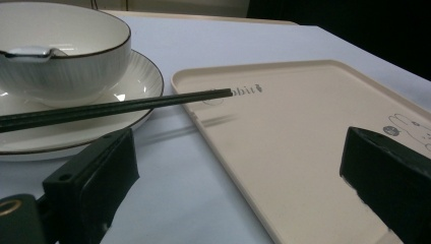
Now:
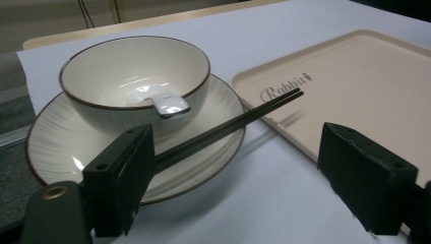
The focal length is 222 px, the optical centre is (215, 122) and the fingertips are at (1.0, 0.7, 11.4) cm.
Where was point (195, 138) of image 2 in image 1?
[78, 108]
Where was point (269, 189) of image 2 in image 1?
[160, 179]
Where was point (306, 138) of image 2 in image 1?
[224, 141]
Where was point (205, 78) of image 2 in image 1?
[115, 47]
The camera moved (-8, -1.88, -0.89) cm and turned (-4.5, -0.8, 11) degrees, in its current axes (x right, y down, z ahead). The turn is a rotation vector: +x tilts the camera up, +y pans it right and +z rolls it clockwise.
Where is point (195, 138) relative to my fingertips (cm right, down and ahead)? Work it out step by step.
In image 1: (78, 108)
Lens distortion: small
Corrected for the turn = (78, 108) rotated by (4.5, 0.8, -11) degrees = (80, 117)
Shift in x = 80 - 195 = -115 px
Pixels from centre = 80 - 215 = -135 px
Depth = (focal length · move right - pixels from centre · move ahead) / shift = (222 · (-8) - (-135) · (-0.89)) / (-115) = (-1776 - 120.15) / (-115) = -1896.15 / (-115) = 16.5 cm
Right of the camera = (x - centre x) · depth / focal length = (195 - 215) · 16.5 / 222 = -1.5 cm
Down from the camera = (y - centre y) · depth / focal length = (138 - 122) · 16.5 / 222 = 1.2 cm
Offset = (right, down, depth) - fingertips = (-1.5, 1.2, 16.5) - (1.0, 0.7, 11.4) = (-2.5, 0.5, 5.1) cm
Between the fingers? no
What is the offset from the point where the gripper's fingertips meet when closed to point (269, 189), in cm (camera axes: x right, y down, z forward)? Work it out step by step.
In image 1: (160, 179)
Lens distortion: small
Corrected for the turn = (160, 179) rotated by (4.5, 0.8, -11) degrees = (174, 170)
Shift in x = 174 - 269 = -95 px
Pixels from centre = 174 - 215 = -41 px
Depth = (focal length · move right - pixels from centre · move ahead) / shift = (222 · (-8) - (-41) · (-0.89)) / (-95) = (-1776 - 36.49) / (-95) = -1812.49 / (-95) = 19.1 cm
Right of the camera = (x - centre x) · depth / focal length = (269 - 215) · 19.1 / 222 = 4.6 cm
Down from the camera = (y - centre y) · depth / focal length = (189 - 122) · 19.1 / 222 = 5.8 cm
Offset = (right, down, depth) - fingertips = (4.6, 5.8, 19.1) - (1.0, 0.7, 11.4) = (3.6, 5.1, 7.7) cm
Between the fingers? no
